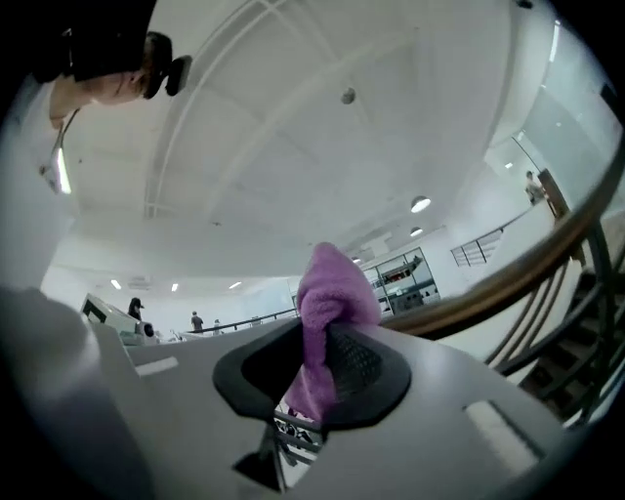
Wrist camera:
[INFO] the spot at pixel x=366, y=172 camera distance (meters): 3.38
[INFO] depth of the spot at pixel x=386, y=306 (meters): 6.96
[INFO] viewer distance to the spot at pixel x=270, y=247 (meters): 4.58
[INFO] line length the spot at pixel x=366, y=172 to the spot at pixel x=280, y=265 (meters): 3.80
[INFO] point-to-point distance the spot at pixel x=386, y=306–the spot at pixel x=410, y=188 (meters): 5.82
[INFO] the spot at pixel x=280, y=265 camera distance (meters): 4.81
